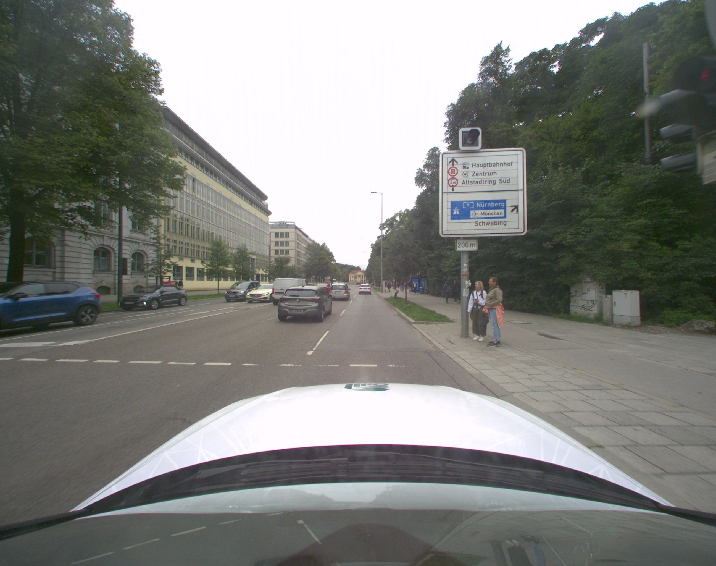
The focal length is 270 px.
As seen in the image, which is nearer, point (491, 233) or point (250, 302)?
point (491, 233)

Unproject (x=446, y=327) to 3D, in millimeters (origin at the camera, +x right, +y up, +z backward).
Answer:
(2903, -1583, -9327)

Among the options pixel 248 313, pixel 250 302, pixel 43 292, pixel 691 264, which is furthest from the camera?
pixel 250 302

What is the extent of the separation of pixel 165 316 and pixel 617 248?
18427mm

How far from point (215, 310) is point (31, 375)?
10676 millimetres

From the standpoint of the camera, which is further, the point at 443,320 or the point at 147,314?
the point at 147,314

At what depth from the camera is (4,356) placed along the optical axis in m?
5.41

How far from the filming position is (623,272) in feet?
31.1

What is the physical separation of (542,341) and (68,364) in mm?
10269

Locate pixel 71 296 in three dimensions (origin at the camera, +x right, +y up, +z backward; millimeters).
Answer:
(-10151, -502, -9315)

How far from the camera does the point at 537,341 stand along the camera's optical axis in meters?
6.97

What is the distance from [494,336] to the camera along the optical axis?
22.1 ft

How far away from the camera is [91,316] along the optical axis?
9.92 m

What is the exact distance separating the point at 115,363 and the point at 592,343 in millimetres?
10383

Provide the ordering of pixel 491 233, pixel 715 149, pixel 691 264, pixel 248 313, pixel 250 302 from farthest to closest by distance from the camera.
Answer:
1. pixel 250 302
2. pixel 248 313
3. pixel 691 264
4. pixel 491 233
5. pixel 715 149

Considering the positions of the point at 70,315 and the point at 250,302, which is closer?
the point at 70,315

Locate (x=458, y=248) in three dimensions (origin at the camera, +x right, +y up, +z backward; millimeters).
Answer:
(2768, 939, -7746)

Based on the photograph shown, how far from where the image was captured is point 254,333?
26.1 feet

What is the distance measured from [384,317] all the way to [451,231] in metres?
5.65

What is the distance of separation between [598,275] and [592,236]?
162 cm

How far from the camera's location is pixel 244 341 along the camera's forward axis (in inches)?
272

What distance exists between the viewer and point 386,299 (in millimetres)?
25102

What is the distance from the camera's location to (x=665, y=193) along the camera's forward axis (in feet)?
30.5
